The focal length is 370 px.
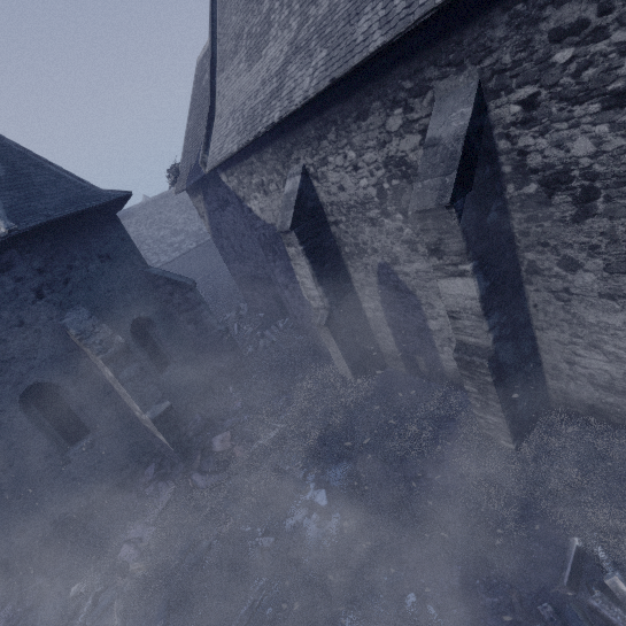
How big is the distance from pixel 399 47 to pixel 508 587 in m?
7.63

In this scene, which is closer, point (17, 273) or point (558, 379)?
point (558, 379)

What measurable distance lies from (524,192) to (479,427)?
4073 mm

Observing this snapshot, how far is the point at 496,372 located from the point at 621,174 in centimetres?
299

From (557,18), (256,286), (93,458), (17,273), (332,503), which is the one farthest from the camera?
(256,286)

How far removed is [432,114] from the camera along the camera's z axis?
17.4 feet

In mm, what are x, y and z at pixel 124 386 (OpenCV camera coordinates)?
(-4512, 1754, 8595)

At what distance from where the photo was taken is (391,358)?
33.4 ft

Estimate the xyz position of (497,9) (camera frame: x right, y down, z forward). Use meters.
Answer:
(2.08, -3.44, 4.22)

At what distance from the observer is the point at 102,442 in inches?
369

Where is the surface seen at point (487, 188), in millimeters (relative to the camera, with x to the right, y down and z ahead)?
(2376, -1700, 5126)

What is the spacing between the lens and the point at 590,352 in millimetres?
5712

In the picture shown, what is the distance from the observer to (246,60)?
947 cm

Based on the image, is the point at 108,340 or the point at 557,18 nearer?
the point at 557,18

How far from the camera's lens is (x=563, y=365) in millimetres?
6205

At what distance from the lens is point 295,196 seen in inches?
329

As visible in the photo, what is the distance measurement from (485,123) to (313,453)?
23.3 ft

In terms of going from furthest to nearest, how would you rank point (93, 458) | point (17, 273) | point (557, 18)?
point (93, 458), point (17, 273), point (557, 18)

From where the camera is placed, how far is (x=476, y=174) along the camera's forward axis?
16.1 ft

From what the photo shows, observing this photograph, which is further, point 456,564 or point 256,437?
point 256,437

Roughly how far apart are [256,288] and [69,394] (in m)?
9.45

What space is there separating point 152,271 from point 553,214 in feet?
33.9

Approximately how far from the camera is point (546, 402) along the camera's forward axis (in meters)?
6.77
